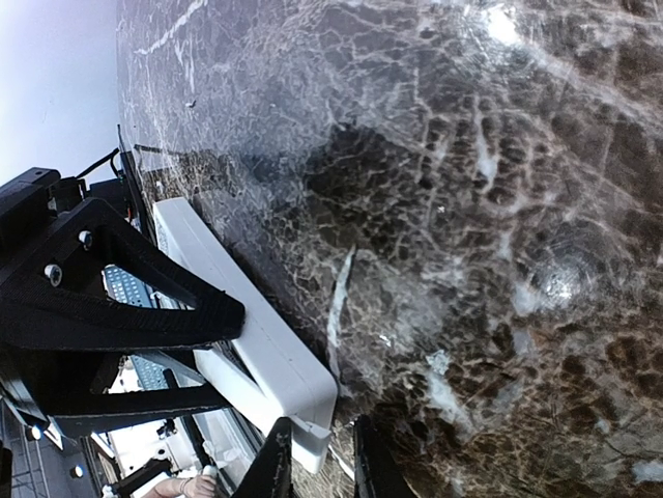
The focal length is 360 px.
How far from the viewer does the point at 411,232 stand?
6.4 centimetres

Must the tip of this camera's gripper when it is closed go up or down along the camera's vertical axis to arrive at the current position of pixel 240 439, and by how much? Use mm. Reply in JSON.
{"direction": "down", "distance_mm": 105}

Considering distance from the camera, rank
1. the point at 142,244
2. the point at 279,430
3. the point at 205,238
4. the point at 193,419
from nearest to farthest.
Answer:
the point at 279,430
the point at 142,244
the point at 205,238
the point at 193,419

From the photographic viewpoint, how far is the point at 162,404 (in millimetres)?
114

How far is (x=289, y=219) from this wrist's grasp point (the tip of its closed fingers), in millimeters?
62

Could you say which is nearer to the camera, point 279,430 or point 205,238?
point 279,430

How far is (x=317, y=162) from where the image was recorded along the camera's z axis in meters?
0.083

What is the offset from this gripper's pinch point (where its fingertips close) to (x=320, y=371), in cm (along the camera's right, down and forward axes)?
(-0.1, -1.6, 0.7)

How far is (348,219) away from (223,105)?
77 mm

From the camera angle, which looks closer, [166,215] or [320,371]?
[320,371]

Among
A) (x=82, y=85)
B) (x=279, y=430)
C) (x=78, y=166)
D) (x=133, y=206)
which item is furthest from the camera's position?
(x=78, y=166)

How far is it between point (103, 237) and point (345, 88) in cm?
10.3

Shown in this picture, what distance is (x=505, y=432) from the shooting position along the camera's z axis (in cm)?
5.4

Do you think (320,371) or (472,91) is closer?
(472,91)

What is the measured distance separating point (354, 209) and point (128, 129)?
0.461 meters

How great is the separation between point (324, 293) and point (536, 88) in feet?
0.234

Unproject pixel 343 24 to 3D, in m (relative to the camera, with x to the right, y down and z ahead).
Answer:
(0.004, -0.046, 0.062)

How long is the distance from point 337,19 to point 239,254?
102 millimetres

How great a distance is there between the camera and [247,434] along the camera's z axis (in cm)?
24.7

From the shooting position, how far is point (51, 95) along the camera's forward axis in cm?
46.5

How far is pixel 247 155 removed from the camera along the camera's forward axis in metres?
0.114

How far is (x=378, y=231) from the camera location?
7.1 cm

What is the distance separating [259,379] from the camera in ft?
0.320

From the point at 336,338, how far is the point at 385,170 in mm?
51

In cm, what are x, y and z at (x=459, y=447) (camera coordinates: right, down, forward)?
(3.0, 4.3, 6.5)

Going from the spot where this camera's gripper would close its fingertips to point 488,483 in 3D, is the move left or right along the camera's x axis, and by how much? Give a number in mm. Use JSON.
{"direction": "right", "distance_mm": 36}

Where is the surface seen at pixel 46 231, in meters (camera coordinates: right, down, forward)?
(-0.094, -0.006, 0.096)
